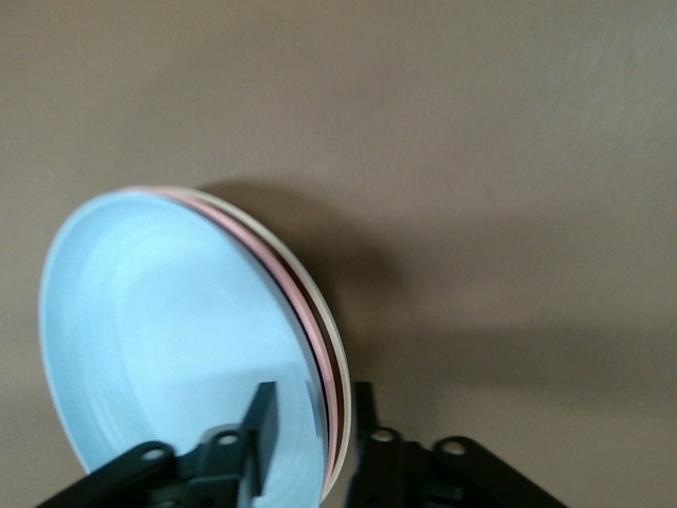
For the fingertips to be even with the blue plate near [165, 322], the arm must advance 3.4 cm.
The side offset from the fingertips to the blue plate near [165, 322] works out to 7.2 cm left.
On the wrist cam picture, the blue plate near [165, 322] is away from where the fingers aim, vertically, by 2.4 cm up.
